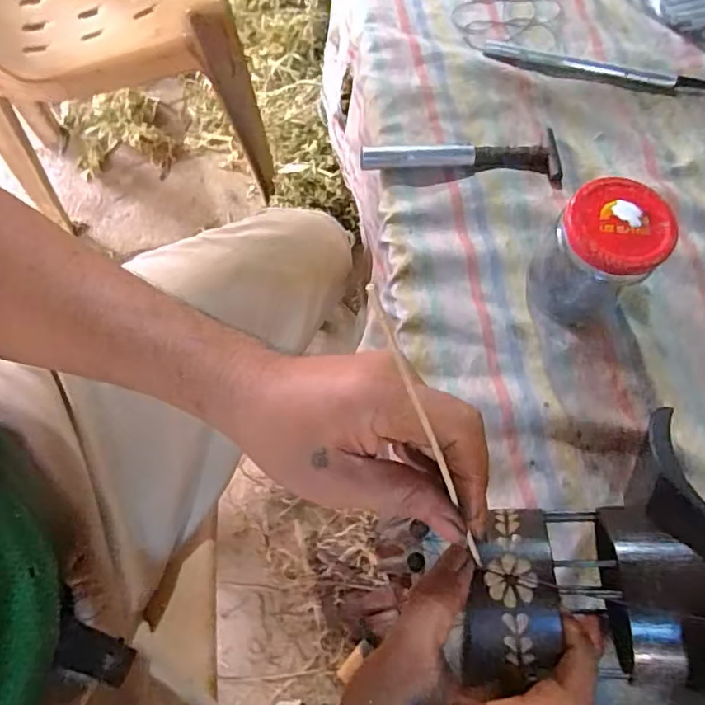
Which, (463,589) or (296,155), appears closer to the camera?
(463,589)

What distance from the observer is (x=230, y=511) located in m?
0.896

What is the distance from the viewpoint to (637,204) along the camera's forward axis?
344mm

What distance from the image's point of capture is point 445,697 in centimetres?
27.6

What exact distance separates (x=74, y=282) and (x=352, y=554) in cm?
67.2

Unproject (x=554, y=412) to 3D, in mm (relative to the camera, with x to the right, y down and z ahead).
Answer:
(137, 40, 390)

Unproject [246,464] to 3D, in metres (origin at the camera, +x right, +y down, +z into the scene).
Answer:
(-0.167, 0.174, 0.904)

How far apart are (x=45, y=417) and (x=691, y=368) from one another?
46.6cm

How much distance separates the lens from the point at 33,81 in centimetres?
67.8

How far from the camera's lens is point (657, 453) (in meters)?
0.288

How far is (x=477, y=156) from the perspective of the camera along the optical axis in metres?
0.456

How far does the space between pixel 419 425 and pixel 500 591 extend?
0.107m

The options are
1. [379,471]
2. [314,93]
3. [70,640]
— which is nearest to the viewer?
[379,471]

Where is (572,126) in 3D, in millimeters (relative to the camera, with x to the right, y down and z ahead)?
(185, -190, 470)

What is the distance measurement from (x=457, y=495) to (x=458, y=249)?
0.758 feet

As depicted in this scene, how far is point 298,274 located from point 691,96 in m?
0.375

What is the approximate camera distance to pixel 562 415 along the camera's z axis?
39.1cm

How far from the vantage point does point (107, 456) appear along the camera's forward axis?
44.1 cm

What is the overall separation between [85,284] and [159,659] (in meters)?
0.321

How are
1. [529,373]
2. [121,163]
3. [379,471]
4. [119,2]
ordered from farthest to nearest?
[121,163] > [119,2] > [529,373] > [379,471]

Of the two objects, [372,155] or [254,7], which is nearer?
[372,155]

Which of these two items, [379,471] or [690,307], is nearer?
[379,471]

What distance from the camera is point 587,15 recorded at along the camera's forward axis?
1.704 ft
